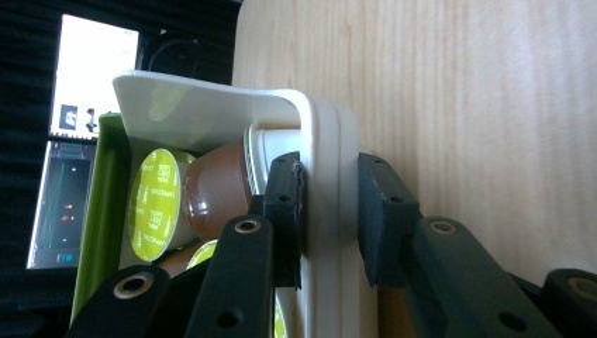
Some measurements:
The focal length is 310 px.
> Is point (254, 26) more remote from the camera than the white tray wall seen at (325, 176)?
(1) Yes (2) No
(1) Yes
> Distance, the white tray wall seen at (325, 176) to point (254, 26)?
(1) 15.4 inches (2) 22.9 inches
(1) 15.4 inches
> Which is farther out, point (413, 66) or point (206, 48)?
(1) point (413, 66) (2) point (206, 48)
(2) point (206, 48)
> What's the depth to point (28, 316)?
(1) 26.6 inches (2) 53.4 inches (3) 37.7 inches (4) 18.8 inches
(2) 53.4 inches
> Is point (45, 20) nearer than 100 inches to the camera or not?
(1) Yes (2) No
(1) Yes
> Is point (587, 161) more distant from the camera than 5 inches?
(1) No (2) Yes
(1) No
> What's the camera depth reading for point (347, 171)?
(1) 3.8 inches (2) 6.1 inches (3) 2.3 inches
(1) 3.8 inches
